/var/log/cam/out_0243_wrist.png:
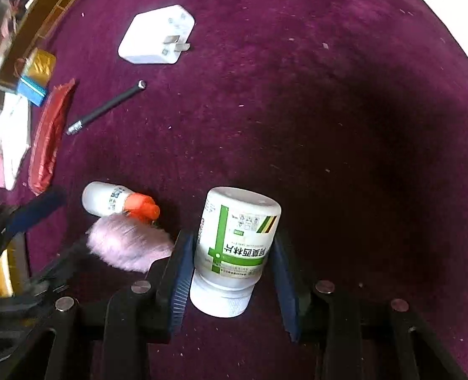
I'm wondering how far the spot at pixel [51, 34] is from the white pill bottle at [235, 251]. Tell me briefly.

Approximately 0.737 meters.

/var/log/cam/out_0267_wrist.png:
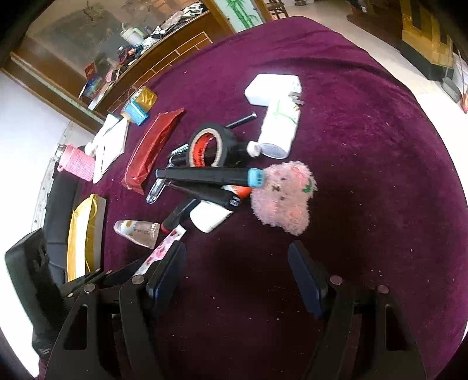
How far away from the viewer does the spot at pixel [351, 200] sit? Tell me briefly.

That's 0.127 meters.

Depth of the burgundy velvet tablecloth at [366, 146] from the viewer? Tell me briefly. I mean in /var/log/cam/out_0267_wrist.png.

I'd say 0.132 meters.

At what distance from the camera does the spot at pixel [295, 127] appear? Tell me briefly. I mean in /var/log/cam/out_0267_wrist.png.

0.159 meters.

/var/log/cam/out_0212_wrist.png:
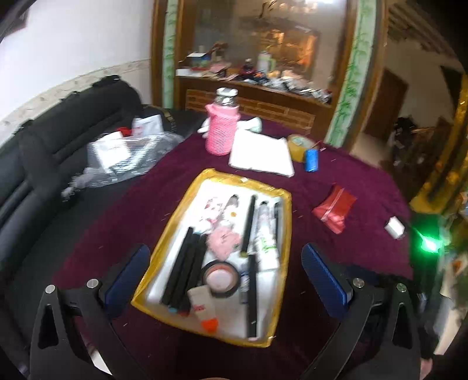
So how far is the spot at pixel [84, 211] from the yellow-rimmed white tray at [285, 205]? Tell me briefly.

About 0.871 meters apart.

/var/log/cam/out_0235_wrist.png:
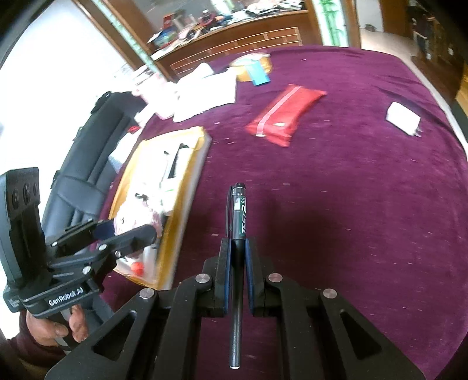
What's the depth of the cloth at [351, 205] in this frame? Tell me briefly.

It's roughly 0.198 meters from the lens.

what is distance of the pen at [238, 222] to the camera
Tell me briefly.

I'd say 0.128 meters.

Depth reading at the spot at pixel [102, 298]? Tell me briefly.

Depth: 0.289 meters.

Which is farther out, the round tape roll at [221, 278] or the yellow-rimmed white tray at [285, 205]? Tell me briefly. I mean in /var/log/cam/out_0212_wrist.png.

It would be the yellow-rimmed white tray.

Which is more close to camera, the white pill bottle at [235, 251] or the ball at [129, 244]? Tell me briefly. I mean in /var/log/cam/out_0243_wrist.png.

The white pill bottle is the nearer one.

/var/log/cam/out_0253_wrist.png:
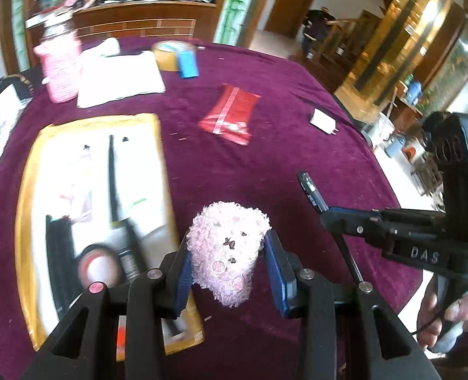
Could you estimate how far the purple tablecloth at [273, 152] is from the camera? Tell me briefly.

The purple tablecloth at [273, 152] sits about 0.346 meters away.

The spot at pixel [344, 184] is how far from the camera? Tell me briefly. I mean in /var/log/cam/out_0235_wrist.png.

The depth is 0.213 meters.

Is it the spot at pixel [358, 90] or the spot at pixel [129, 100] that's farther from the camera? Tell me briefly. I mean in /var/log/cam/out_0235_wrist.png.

The spot at pixel [129, 100] is the farther one.

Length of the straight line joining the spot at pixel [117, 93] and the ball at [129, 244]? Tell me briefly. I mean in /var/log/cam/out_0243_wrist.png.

It comes to 0.159 meters.

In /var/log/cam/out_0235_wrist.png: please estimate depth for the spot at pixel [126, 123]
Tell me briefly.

Around 1.129 meters.

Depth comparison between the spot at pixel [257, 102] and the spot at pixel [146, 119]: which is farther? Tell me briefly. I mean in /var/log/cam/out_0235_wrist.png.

My answer is the spot at pixel [146, 119].

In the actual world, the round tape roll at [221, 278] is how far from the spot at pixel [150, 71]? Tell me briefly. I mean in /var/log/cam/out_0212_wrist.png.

Approximately 1.655 meters.

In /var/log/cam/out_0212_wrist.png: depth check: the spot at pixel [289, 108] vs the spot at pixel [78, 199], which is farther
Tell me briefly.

The spot at pixel [289, 108] is further away.

